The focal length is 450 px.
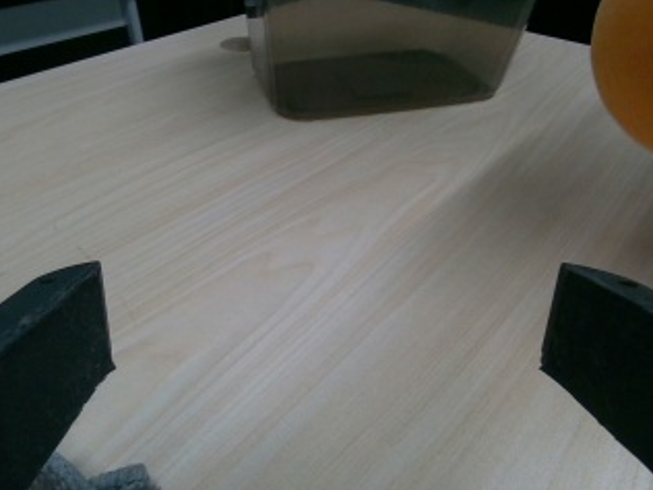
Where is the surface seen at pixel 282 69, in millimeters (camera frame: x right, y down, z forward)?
(-33, -127, 322)

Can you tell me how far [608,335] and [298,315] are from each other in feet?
0.48

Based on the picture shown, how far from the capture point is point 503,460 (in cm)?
16.6

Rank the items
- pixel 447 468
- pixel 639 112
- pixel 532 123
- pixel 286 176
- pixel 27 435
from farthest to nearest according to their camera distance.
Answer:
pixel 532 123, pixel 286 176, pixel 639 112, pixel 447 468, pixel 27 435

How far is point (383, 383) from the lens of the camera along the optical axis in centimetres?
18.5

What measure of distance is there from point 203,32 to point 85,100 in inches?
7.60

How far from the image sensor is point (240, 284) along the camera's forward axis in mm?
221

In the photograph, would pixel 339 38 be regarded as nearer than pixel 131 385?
No

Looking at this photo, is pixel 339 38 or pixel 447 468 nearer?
pixel 447 468

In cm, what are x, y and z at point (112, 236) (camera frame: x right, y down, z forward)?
(-12.0, -0.5, 24.1)

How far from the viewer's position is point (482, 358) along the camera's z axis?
198 mm

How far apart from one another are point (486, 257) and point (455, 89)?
0.18 metres

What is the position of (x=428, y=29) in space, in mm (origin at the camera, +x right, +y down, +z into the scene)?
(72, -153, 327)

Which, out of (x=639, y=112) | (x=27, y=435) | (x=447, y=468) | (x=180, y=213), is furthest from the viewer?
(x=180, y=213)

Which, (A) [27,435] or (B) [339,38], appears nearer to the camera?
(A) [27,435]

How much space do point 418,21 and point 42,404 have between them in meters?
0.33

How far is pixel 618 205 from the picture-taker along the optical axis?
285mm

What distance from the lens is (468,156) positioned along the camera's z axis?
0.32 metres

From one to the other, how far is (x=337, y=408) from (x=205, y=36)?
45.9 centimetres

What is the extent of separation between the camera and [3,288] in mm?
209

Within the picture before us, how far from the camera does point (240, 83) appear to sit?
0.40 metres

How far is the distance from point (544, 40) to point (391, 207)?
1.199 ft

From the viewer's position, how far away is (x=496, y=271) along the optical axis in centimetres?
23.7
